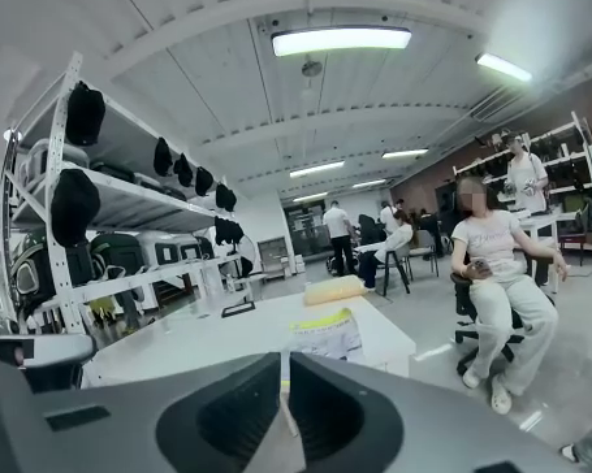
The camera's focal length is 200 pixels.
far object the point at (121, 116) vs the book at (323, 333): point at (121, 116)
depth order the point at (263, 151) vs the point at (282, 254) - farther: point at (282, 254)
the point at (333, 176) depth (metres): 4.80
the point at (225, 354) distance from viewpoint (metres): 0.43
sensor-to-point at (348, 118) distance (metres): 2.85
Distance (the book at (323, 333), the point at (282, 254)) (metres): 4.39
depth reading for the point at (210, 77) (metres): 1.64
